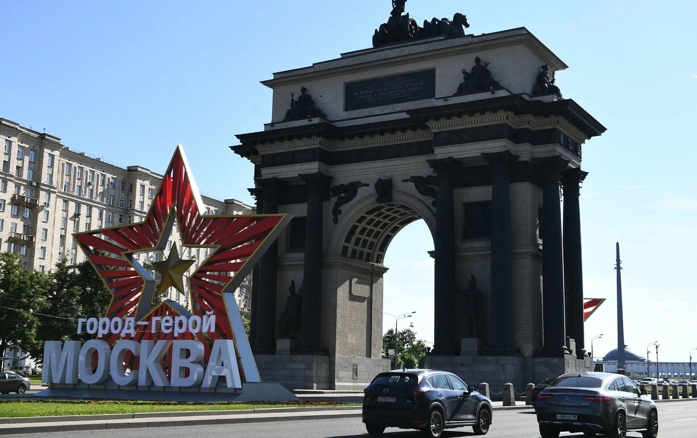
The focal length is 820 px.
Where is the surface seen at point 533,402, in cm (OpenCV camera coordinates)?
(856, 847, 3803)

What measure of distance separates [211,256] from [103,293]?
44.9 m

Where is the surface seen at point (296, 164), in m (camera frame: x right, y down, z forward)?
(-3.59, -3.74, 56.44)

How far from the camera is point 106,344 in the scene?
38873 mm

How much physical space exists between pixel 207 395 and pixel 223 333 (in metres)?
3.00

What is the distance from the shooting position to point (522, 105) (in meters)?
48.7

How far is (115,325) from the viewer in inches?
1555

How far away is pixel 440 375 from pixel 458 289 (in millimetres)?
26574

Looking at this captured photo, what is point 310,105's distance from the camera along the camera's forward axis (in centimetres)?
5709

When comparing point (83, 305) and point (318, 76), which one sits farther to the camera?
point (83, 305)

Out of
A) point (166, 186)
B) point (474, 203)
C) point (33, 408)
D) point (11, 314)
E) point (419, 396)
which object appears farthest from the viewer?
point (11, 314)

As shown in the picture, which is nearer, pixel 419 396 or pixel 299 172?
pixel 419 396

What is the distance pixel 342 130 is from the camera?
5541 centimetres

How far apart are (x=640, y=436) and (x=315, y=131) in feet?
111

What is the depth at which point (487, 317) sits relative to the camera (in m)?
48.9

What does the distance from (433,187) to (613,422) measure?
31301mm

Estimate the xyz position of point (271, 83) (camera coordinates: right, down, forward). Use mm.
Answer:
(-5613, -9949, 60186)

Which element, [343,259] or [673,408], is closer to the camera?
[673,408]

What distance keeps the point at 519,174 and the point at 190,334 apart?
22697mm

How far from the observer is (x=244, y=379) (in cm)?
3625

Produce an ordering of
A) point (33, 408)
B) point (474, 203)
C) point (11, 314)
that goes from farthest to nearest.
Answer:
point (11, 314), point (474, 203), point (33, 408)

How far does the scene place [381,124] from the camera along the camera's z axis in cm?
5359

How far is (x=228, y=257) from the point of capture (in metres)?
39.2
